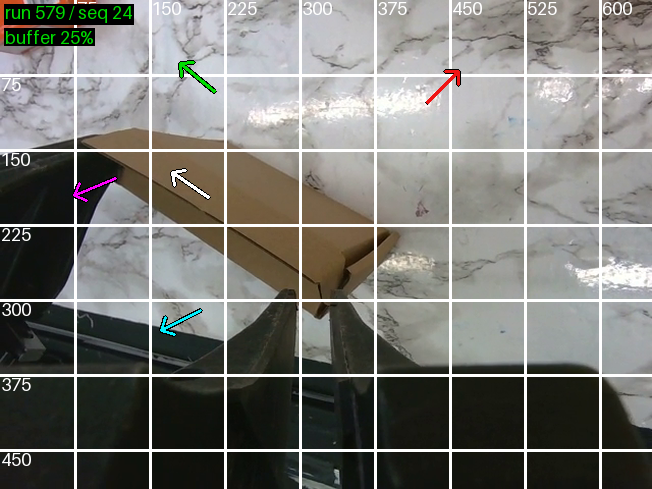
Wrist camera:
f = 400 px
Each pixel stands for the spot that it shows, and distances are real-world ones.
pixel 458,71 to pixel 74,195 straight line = 7.7 inches
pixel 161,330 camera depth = 13.2 inches
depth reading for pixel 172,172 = 7.1 inches
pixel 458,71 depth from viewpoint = 8.1 inches
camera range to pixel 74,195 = 7.1 inches
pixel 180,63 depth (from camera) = 10.6 inches
